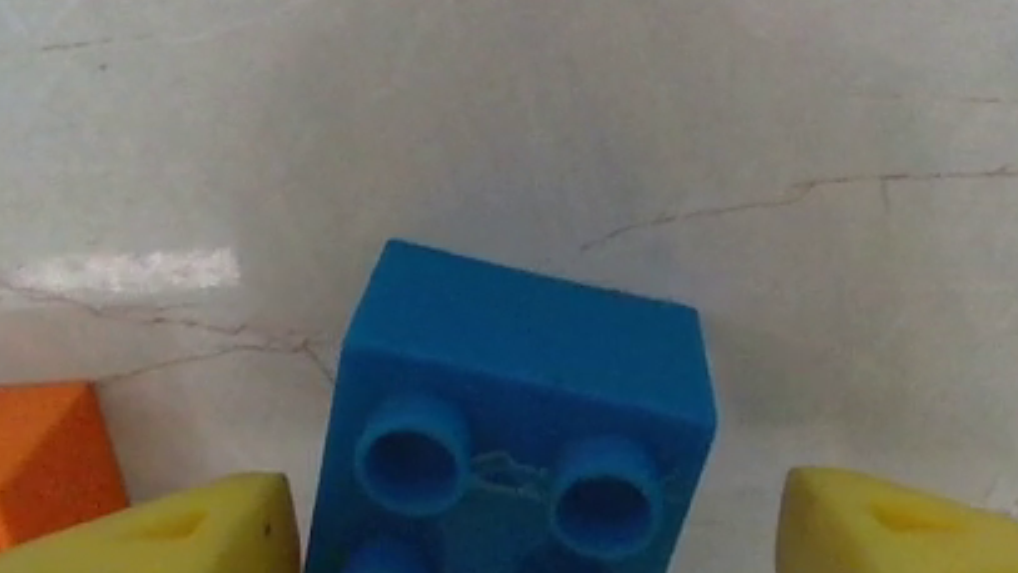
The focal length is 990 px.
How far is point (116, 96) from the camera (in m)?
0.09
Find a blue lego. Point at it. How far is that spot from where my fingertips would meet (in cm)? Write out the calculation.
Where the fingertips would meet: at (534, 521), depth ≈ 9.3 cm
Blue lego: at (521, 434), depth ≈ 8.2 cm
Forward = object depth − fingertip depth = 8.2 − 9.3 = -1.1 cm
Right of the fingertips ≈ -0.1 cm
Down from the fingertips ≈ -1.1 cm
Total distance = √(forward² + right² + down²) = √((-1.1)² + (-0.1)² + (-1.1)²) = 1.6 cm
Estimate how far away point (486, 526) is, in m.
0.09
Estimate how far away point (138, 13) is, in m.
0.09
